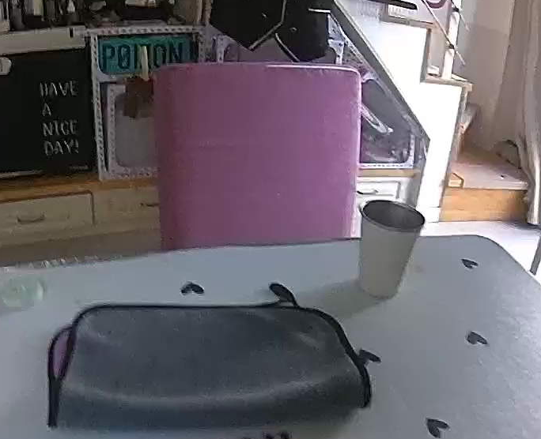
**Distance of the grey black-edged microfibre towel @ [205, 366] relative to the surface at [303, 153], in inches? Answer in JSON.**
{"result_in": 65.9}

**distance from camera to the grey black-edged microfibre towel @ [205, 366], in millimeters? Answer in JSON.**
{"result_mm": 573}

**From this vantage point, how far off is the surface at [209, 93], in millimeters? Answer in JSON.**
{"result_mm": 1979}

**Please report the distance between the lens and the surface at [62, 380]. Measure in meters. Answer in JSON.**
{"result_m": 0.518}

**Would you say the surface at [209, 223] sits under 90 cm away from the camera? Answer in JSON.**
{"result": false}

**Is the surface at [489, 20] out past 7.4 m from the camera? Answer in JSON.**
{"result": false}

